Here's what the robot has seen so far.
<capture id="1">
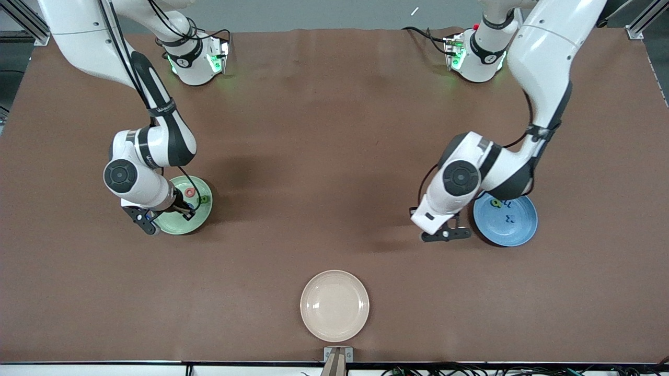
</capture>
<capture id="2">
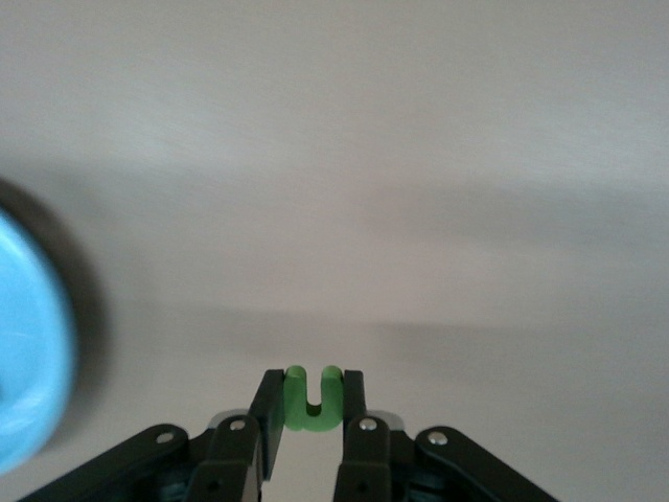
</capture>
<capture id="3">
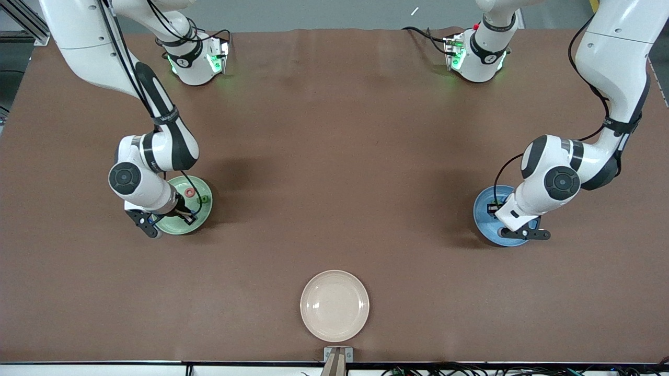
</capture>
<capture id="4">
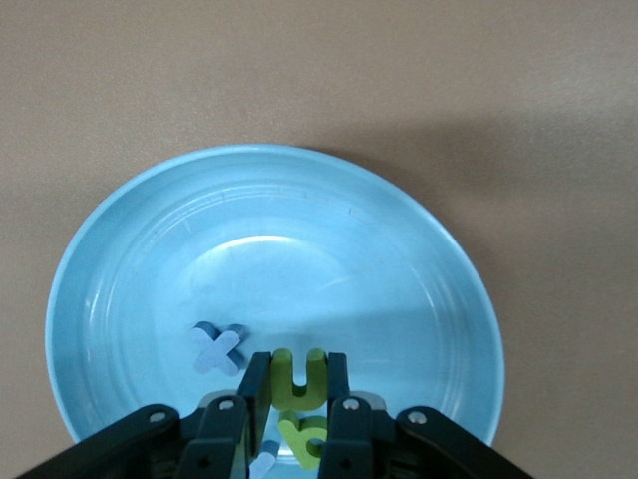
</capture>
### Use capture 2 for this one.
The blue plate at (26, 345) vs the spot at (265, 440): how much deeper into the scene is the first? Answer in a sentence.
Relative to the camera, the blue plate at (26, 345) is deeper than the spot at (265, 440) by 12.6 centimeters.

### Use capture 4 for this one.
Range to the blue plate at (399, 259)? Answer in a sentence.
The blue plate at (399, 259) appears at a camera distance of 16.7 centimeters.

